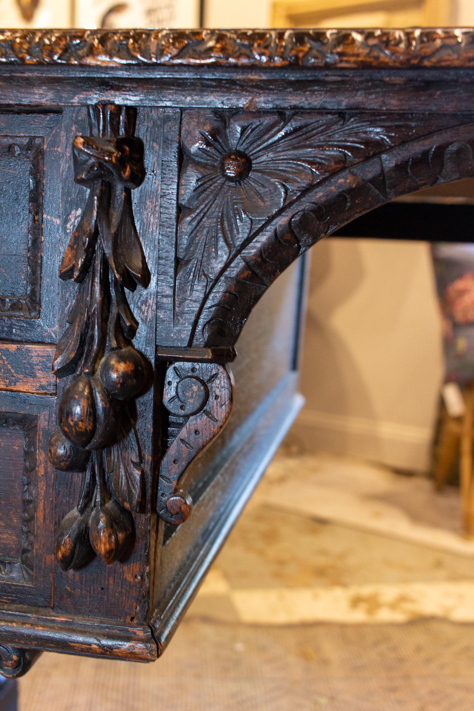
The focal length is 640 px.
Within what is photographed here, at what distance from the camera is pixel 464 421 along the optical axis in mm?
2154

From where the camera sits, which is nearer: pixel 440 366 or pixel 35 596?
pixel 35 596

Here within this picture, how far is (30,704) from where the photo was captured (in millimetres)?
1154

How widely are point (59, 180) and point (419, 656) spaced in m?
1.28

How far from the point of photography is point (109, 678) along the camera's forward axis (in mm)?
1236

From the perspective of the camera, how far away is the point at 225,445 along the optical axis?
789 millimetres

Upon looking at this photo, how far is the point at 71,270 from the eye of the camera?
47 cm

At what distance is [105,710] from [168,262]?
991 mm

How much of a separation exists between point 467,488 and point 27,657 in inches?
71.2

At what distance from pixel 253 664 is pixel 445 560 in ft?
2.56

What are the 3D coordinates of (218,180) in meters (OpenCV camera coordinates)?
(-0.01, -0.13, 0.46)

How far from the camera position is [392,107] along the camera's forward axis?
0.44 metres

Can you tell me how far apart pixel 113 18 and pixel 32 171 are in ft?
6.17

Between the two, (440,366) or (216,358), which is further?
(440,366)

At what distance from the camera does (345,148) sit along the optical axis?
448 mm

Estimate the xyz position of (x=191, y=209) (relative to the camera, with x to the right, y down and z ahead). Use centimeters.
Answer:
(-3, -11, 47)

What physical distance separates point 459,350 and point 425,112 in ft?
5.74

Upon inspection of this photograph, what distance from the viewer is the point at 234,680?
1253 millimetres

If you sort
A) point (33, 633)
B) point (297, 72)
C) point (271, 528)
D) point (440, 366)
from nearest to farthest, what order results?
point (297, 72), point (33, 633), point (271, 528), point (440, 366)

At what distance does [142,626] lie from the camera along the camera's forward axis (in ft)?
1.66

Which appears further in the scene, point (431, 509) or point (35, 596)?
point (431, 509)

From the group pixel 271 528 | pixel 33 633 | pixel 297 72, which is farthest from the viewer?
pixel 271 528

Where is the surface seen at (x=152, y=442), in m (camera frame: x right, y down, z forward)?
(-0.06, 0.07, 0.49)
